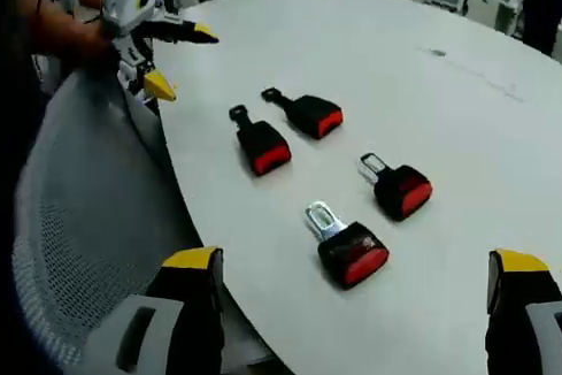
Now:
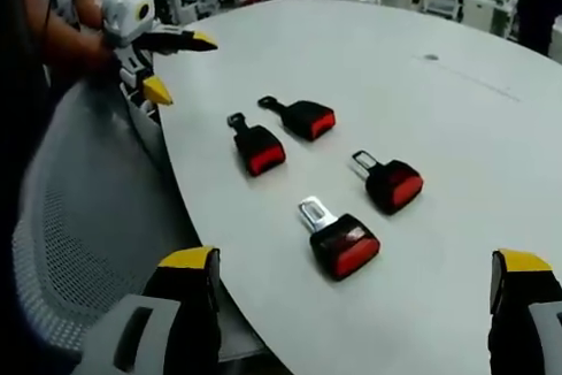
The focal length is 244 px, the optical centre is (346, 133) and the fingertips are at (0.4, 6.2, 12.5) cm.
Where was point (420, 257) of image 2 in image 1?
[427, 264]
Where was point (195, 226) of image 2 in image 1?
[196, 227]
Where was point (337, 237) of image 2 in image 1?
[346, 246]
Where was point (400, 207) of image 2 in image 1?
[408, 214]
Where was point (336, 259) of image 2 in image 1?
[345, 269]
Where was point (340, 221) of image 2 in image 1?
[349, 229]
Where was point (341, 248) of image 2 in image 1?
[351, 258]
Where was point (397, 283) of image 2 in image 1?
[404, 291]
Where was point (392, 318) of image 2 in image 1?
[399, 325]
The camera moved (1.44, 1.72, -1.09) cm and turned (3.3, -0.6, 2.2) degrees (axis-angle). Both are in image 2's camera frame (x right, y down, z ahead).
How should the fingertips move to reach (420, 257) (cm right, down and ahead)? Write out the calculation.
Same point in image 1: (427, 264)
Lens distortion: too large to triangulate
Depth: about 21.1 cm
Right of the camera: about 7.2 cm
Down from the camera: about 12.1 cm
Offset = (right, down, depth) - fingertips = (7.2, 12.1, 21.1) - (0.4, 6.2, 12.5) = (6.8, 5.9, 8.6) cm
Between the fingers? no
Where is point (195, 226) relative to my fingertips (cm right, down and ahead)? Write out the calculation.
Same point in image 1: (196, 227)
Lens distortion: large, but it has little effect on this depth
With the camera's turn undone = (196, 227) rotated by (-3.3, 0.6, -2.2) degrees = (200, 249)
Parallax in y = 249 - 226 = 23 px
Pixels from centre = 249 - 133 = 116 px
Depth = (focal length * move down - pixels from centre * move ahead) / parallax = (244 * 1.72 - 116 * (-1.09)) / 23 = (419.68 - (-126.44)) / 23 = 546.12 / 23 = 23.7 cm
Right of the camera: about -18.1 cm
Down from the camera: about 11.1 cm
Offset = (right, down, depth) - fingertips = (-18.1, 11.1, 23.7) - (0.4, 6.2, 12.5) = (-18.5, 4.9, 11.2) cm
Between the fingers? no
